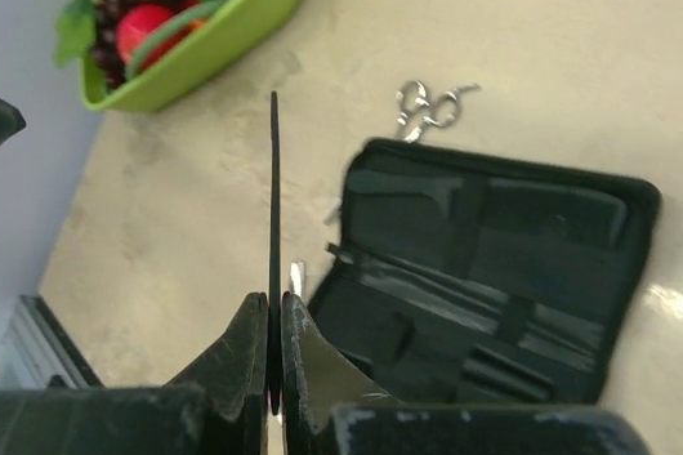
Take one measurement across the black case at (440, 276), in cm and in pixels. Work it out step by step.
Real size ~ 21.0 cm
Opposite edges: (336, 260), (626, 306)
Apparent size = sqrt((626 - 336)**2 + (306 - 260)**2) = 294 px
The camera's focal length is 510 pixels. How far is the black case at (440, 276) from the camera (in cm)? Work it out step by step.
Depth = focal length * real size / apparent size = 510 * 21.0 / 294 = 36.4 cm
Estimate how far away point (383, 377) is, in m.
0.375
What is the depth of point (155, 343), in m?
0.604
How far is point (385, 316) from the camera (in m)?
0.394
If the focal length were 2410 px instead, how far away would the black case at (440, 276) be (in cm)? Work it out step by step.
Depth = focal length * real size / apparent size = 2410 * 21.0 / 294 = 172.1 cm
